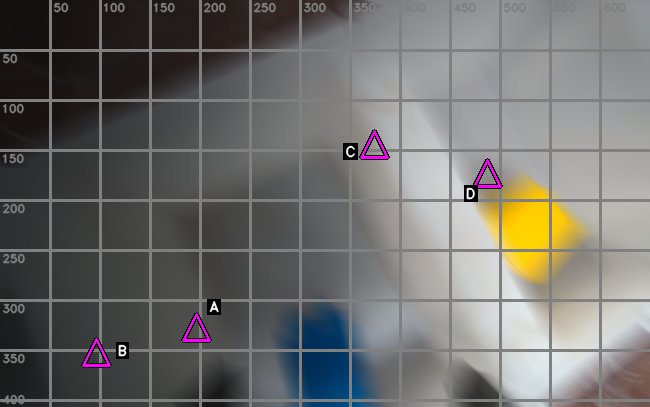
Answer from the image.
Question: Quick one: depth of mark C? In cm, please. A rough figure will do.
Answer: Around 11 cm.

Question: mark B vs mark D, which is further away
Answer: Mark D.

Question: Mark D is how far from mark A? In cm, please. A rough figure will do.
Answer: Around 18 cm.

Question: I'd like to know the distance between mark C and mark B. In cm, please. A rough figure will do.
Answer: Around 11 cm.

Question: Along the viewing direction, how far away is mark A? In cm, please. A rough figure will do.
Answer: Around 13 cm.

